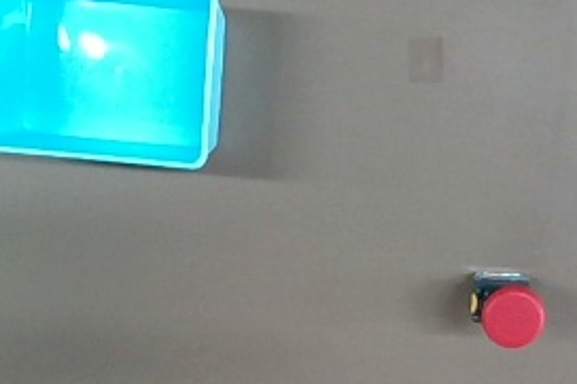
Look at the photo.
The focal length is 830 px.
I'd like to know the distance between the blue bin at [88, 62] and the red button at [512, 310].
a: 59 inches
b: 126 inches
c: 13 inches
d: 27 inches

c: 13 inches

what is distance of the red button to the camera
a: 20 inches
b: 39 inches

a: 20 inches

What's the z-distance of the blue bin from the camera?
a: 10 inches
b: 21 inches

b: 21 inches

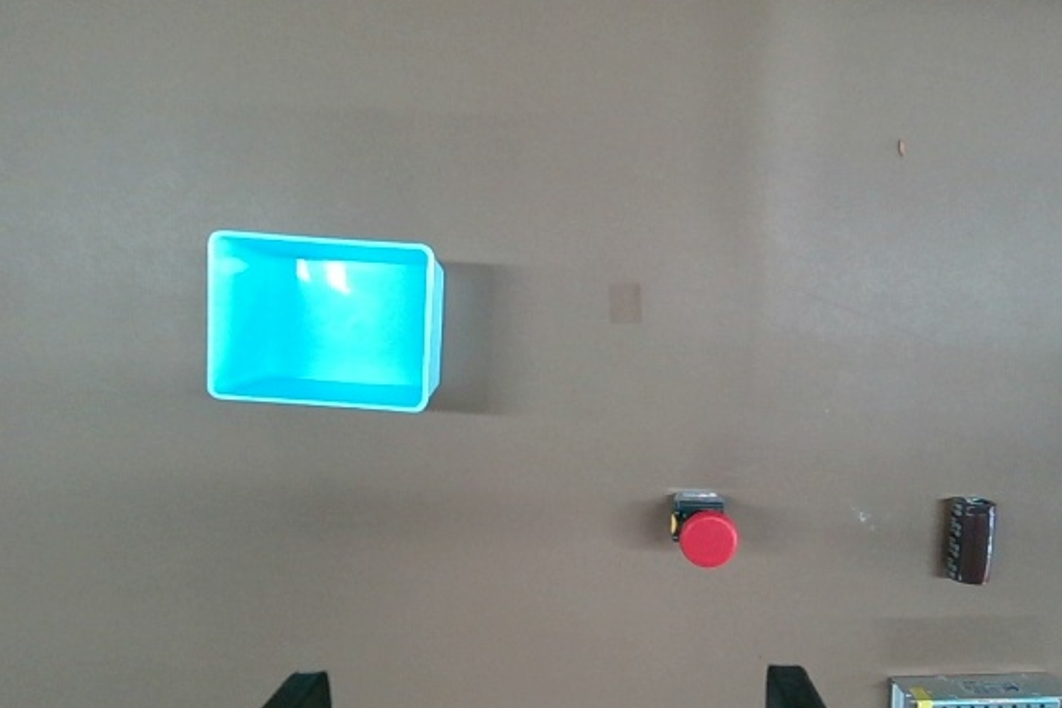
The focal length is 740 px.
I'd like to know the distance between the blue bin at [320, 322] and the red button at [710, 533].
a: 6 inches
b: 13 inches

b: 13 inches

what is distance of the red button to the camera
a: 19 inches
b: 41 inches

a: 19 inches

What's the z-distance of the blue bin from the camera?
a: 15 inches
b: 22 inches

b: 22 inches

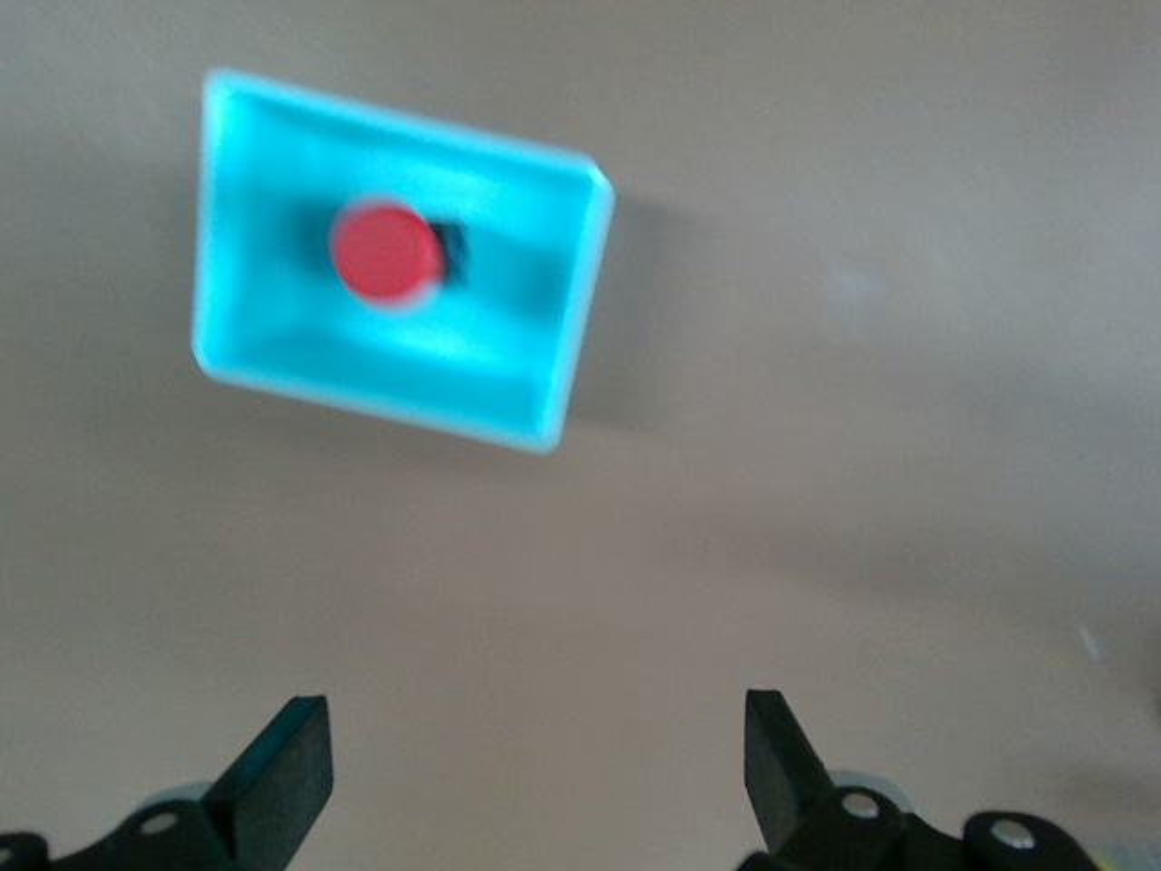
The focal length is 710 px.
I'd like to know the distance between the blue bin at [478, 362] and the red button at [385, 249]. (in inches) No need to be exact.

4 inches

what is distance of the blue bin to the camera
a: 20 inches
b: 14 inches

b: 14 inches

What's the z-distance of the red button from the camera?
a: 5 inches
b: 22 inches
c: 10 inches

c: 10 inches

